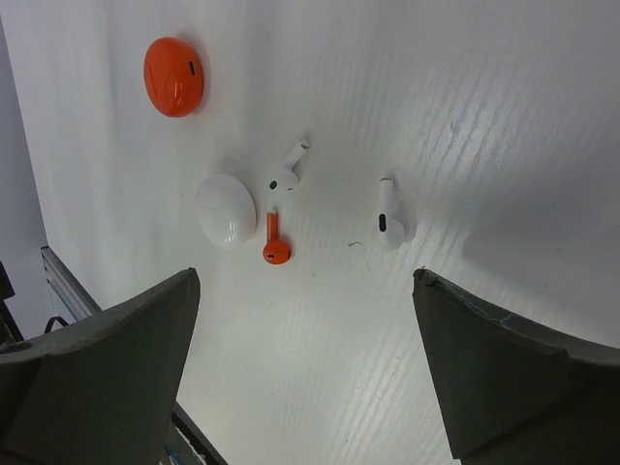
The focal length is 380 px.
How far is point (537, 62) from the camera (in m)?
0.123
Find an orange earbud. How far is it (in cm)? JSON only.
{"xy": [276, 252], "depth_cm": 22.5}
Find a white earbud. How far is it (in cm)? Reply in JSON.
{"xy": [285, 181], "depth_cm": 20.1}
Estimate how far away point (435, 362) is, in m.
0.124
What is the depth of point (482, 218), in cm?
14.8
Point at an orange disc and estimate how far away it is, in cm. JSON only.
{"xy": [172, 68], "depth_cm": 23.1}
